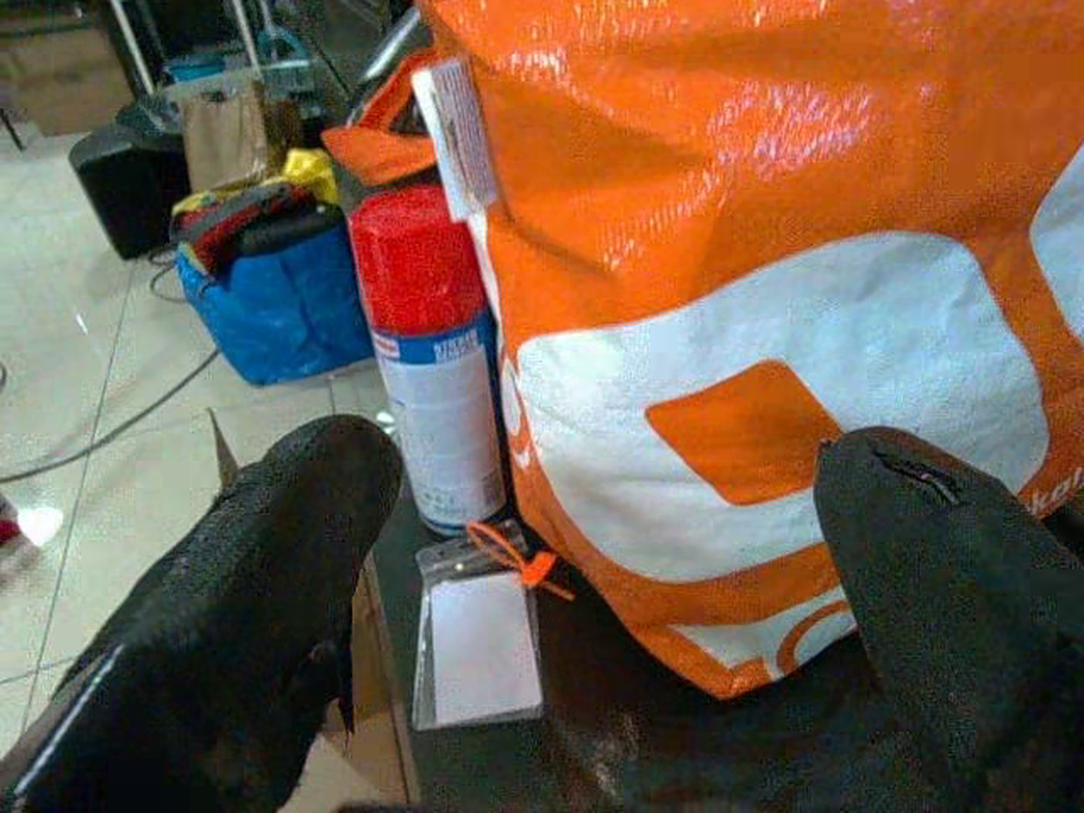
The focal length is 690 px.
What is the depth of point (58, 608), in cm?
103.9
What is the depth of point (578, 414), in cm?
25.5
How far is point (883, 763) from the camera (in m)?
0.312
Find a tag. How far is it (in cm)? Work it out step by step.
Pixel: (481, 644)
Edge pixels: (419, 636), (536, 636)
Apparent size = 536 − 419 = 117 px
Real size ≈ 6.4 cm
Distance = focal length × real size / apparent size = 690 × 6.4 / 117 = 37.7 cm
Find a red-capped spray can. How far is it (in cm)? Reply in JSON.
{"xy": [432, 366], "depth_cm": 33.8}
